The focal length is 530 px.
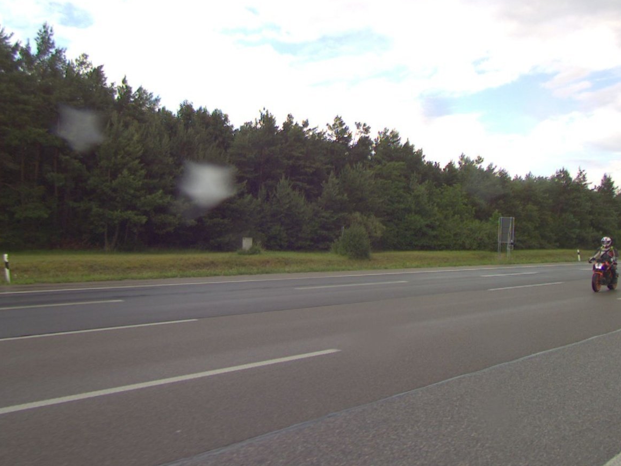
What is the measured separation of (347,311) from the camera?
11.3 meters

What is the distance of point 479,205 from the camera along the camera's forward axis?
66.0 meters

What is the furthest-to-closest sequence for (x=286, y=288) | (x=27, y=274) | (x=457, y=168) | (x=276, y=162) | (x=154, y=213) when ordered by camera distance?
(x=457, y=168) > (x=276, y=162) > (x=154, y=213) > (x=27, y=274) > (x=286, y=288)

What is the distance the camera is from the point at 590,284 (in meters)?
19.8

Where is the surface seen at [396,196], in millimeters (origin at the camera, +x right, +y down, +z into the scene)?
(8908, -3643, 57087)

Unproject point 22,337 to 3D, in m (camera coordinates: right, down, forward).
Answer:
(-4.36, 1.52, 7.73)

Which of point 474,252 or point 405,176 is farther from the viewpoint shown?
point 405,176

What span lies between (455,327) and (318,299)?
190 inches

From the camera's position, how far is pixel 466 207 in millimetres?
61005

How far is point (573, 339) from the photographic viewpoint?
855cm

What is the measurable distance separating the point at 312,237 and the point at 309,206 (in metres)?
2.85

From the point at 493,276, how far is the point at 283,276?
920 cm

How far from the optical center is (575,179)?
75977 millimetres

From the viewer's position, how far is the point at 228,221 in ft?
125

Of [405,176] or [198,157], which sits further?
[405,176]

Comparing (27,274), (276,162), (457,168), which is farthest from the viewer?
(457,168)

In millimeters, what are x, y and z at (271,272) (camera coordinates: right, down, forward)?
(-1873, 1813, 25102)

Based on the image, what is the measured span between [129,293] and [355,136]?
183 feet

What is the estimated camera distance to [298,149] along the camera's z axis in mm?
51666

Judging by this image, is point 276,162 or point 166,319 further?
point 276,162

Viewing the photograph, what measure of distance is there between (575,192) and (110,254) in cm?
6579

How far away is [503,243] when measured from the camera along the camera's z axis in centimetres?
5632

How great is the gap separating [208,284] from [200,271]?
554 centimetres
